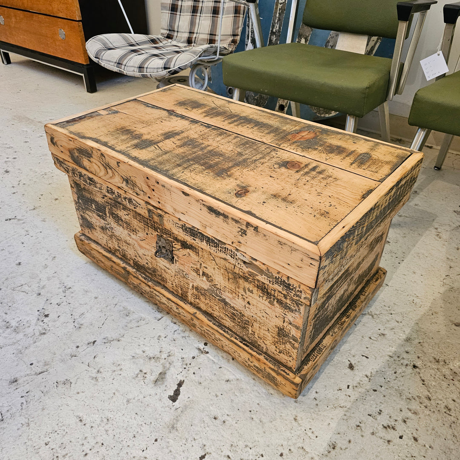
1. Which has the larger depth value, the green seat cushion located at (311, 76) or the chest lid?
The farther one is the green seat cushion.
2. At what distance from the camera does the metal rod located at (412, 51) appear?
The camera is 1.76 m from the metal rod located at (412, 51).
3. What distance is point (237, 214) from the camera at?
Approximately 1.20 m.
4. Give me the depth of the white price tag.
Close to 1.82 m.
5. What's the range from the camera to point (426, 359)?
It's about 1.42 m away.
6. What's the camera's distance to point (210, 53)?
It's 2.27 m away.
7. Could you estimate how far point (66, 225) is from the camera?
Estimated at 1.80 m.
